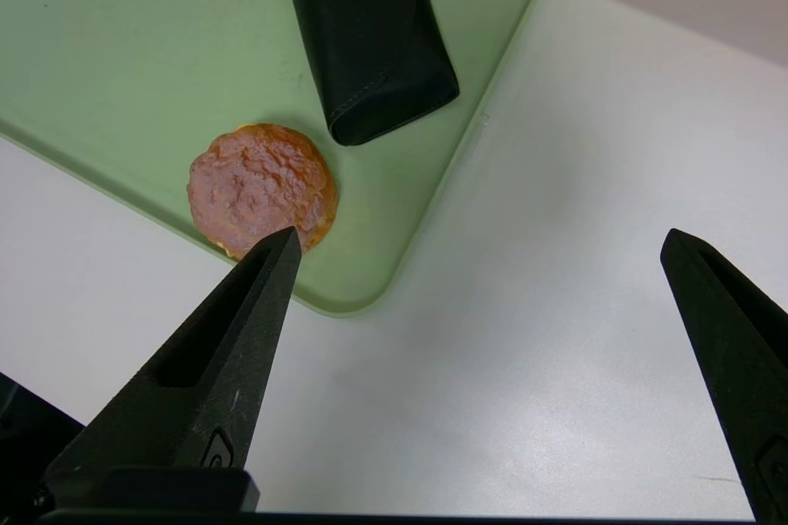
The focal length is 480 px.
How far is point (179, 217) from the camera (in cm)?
28.8
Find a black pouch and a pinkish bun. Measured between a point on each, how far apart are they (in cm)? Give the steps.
Black pouch: at (373, 59), depth ≈ 23.6 cm
Pinkish bun: at (260, 187), depth ≈ 22.1 cm
Difference across the image ≈ 8.4 cm
Depth difference = 23.6 − 22.1 = 1.5 cm
Total distance = √(difference across the image² + depth difference²) = √(8.4² + 1.5²) = 8.5 cm
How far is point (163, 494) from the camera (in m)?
0.054
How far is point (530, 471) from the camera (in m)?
0.258
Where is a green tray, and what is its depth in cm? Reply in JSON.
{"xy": [113, 88], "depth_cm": 29.6}
